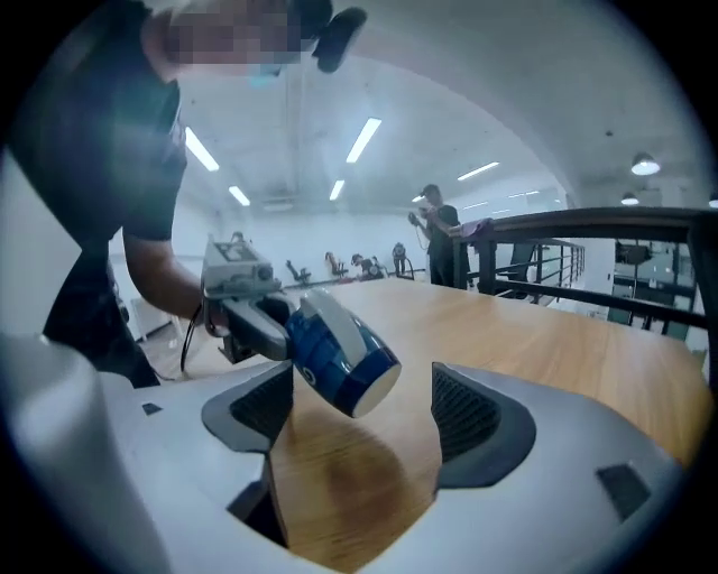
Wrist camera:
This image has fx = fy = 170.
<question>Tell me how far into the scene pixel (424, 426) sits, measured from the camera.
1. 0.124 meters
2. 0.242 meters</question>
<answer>1.</answer>
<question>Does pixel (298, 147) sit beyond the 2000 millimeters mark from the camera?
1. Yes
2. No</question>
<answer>1.</answer>
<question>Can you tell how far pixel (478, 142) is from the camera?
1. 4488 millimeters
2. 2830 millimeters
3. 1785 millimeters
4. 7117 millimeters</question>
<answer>2.</answer>
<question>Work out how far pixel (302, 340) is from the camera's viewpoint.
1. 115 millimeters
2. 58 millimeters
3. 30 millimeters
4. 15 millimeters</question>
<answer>1.</answer>
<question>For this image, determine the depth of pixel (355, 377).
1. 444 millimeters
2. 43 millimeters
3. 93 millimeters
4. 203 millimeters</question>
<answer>3.</answer>
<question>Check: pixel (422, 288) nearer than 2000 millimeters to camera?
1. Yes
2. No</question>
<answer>1.</answer>
